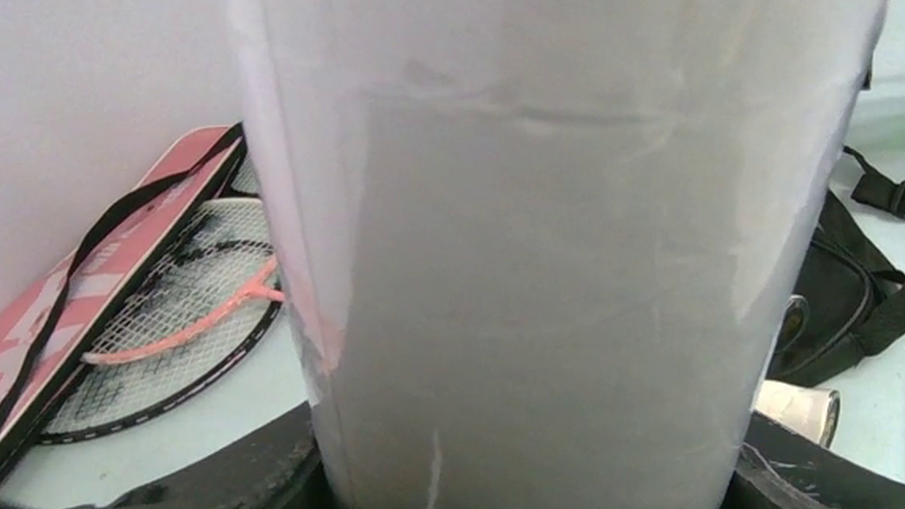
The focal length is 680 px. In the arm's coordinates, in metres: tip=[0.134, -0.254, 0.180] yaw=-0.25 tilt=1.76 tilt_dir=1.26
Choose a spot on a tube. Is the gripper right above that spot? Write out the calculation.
Tube: at (553, 72)
Where the gripper would land: below the image
Gap right in the image ≈ 0.029 m
Gap up in the image ≈ -0.057 m, after correcting for the viewing angle (in raw pixels, the point is above the landing spot)
Image right, in the arm's axes = (cos(yaw), sin(yaw)) = (cos(-0.25), sin(-0.25)) = (0.969, -0.247)
Image up, in the arm's axes = (-sin(yaw), cos(yaw)) = (0.247, 0.969)
Move = gap right · image right + gap up · image up = 0.029 · (0.969, -0.247) + (-0.057) · (0.247, 0.969) = (0.014, -0.062) m
Goal = tip + move = (0.134, -0.254) + (0.014, -0.062) = (0.148, -0.316) m
Distance to move = √(0.014² + (-0.062)²) = 0.064 m
Lined up (within 0.02 m)? 0.064 ≥ 0.02, so no
